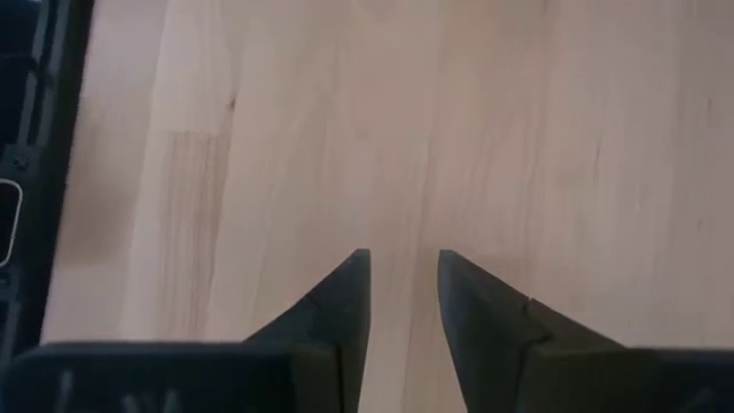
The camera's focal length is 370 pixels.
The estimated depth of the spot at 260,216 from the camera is 174 mm.
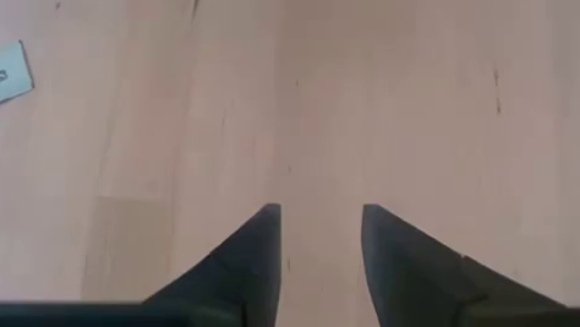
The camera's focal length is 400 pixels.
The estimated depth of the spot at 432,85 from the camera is 210 mm.
